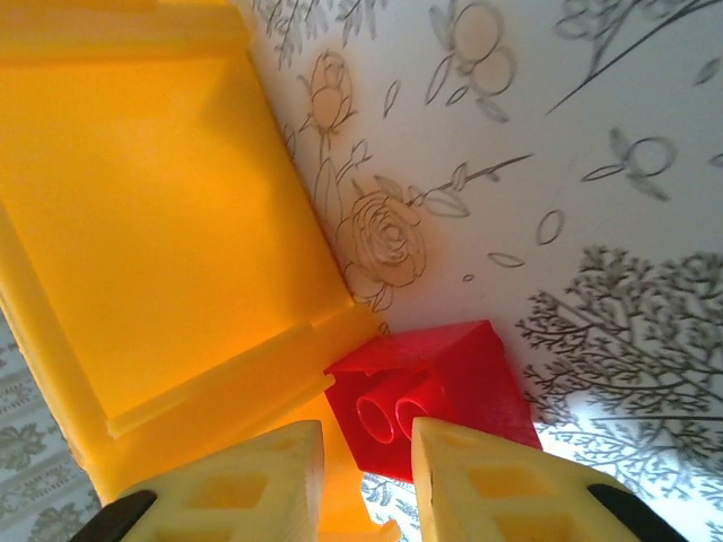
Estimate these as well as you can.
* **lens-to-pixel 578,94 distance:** 7.0 cm
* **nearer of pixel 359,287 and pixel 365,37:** pixel 365,37
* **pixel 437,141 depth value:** 9.3 cm
